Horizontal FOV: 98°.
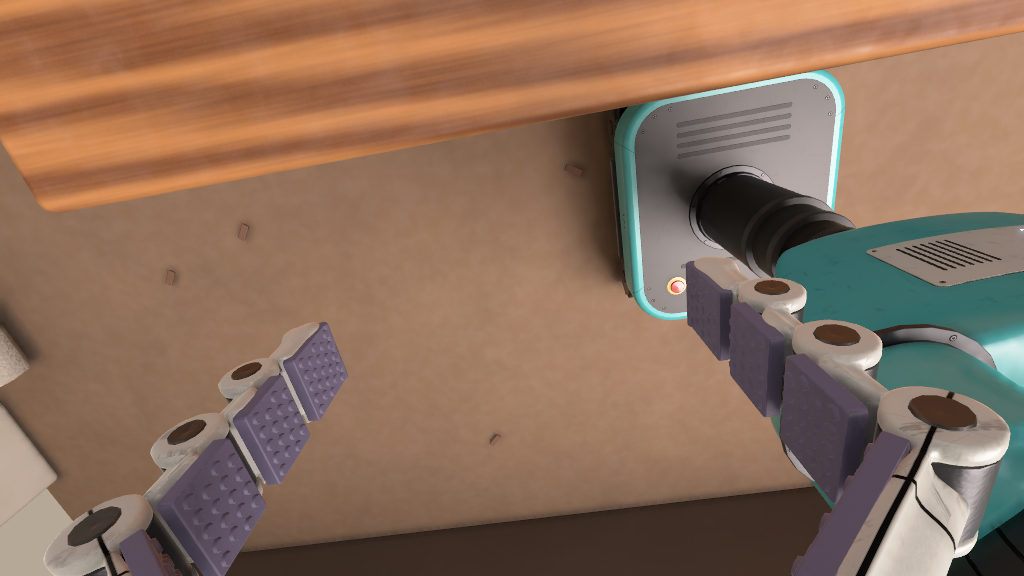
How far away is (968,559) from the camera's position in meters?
0.263

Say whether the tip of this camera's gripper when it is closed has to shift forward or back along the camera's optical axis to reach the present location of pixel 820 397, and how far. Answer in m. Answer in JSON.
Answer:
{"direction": "back", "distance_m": 0.068}

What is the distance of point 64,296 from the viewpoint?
1421 mm

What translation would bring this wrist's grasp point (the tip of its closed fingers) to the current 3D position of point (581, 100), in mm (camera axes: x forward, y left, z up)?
(304, -72, 200)

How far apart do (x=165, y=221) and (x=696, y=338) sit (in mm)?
1653

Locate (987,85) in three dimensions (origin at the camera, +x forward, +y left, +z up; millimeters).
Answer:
(1146, -1209, 515)

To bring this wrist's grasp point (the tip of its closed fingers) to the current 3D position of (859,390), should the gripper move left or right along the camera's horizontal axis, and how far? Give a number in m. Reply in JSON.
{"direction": "right", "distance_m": 0.064}

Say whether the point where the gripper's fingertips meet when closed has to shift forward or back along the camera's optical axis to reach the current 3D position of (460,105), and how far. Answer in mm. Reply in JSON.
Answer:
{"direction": "forward", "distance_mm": 307}

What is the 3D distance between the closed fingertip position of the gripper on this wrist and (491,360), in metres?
1.369

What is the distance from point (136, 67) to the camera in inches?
17.56

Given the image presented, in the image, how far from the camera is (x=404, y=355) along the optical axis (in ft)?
4.901

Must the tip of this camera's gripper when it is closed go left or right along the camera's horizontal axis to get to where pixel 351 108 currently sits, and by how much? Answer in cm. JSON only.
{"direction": "left", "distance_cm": 16.2}

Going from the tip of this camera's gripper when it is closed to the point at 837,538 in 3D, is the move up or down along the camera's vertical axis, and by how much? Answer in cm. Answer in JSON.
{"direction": "down", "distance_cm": 2.0}

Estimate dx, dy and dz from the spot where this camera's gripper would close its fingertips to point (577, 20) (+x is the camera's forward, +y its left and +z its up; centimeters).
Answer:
(27.6, -6.3, 26.3)

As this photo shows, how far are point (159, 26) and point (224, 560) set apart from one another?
535mm

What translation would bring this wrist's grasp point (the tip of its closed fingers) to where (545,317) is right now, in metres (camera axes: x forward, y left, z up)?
(1.281, -0.108, -0.082)

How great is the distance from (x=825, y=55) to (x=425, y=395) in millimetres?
1407

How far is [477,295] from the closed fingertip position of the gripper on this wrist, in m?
1.257

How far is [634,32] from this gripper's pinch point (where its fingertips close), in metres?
0.395

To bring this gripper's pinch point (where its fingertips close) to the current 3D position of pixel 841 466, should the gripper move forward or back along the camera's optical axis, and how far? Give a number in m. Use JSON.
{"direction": "back", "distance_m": 0.070}
